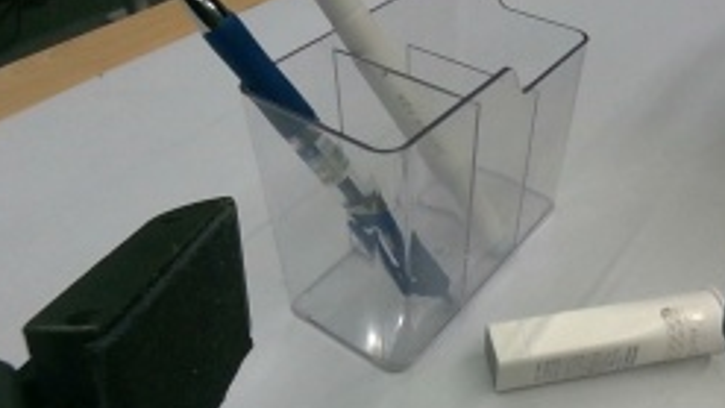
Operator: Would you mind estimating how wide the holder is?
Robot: Just about 146 millimetres.
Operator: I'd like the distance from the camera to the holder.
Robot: 206 millimetres from the camera.
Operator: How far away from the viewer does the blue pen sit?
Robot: That's 209 millimetres.
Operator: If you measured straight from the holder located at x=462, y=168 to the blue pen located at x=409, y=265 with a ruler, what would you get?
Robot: Around 36 millimetres, point to point.
